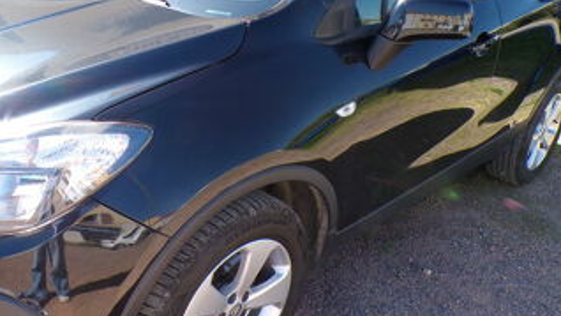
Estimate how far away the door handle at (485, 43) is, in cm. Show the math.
Edges: (470, 50), (500, 38)
True size ≈ 12.4 cm
Size in the image = √((500 − 470)² + (50 − 38)²) = 32 px
Focal length ≈ 590 px
Distance = focal length × true size / size in the image = 590 × 12.4 / 32 = 228.6 cm
